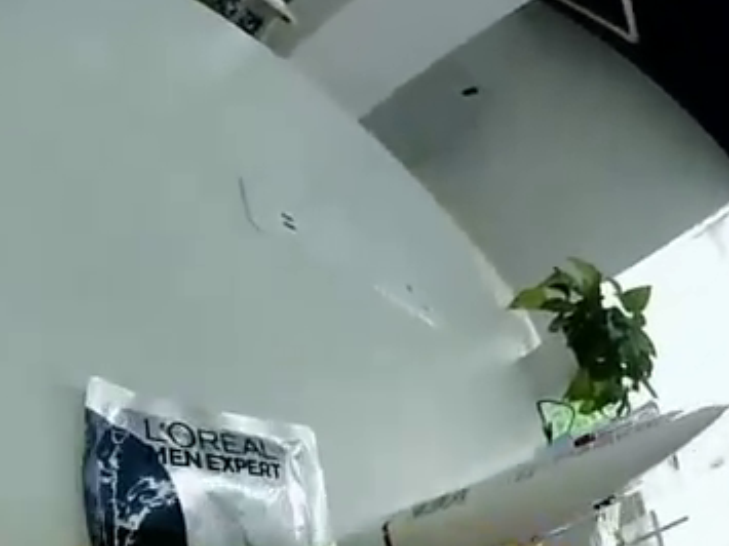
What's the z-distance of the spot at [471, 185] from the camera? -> In this image, the depth of the spot at [471, 185] is roughly 111.2 inches.
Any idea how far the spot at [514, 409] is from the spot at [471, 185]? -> The Euclidean distance from the spot at [514, 409] to the spot at [471, 185] measures 93.1 inches.
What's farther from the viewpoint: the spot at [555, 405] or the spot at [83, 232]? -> Checking the spot at [555, 405] against the spot at [83, 232], the farther from the camera turns out to be the spot at [555, 405].
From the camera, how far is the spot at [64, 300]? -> Looking through the camera, the spot at [64, 300] is about 5.3 inches away.
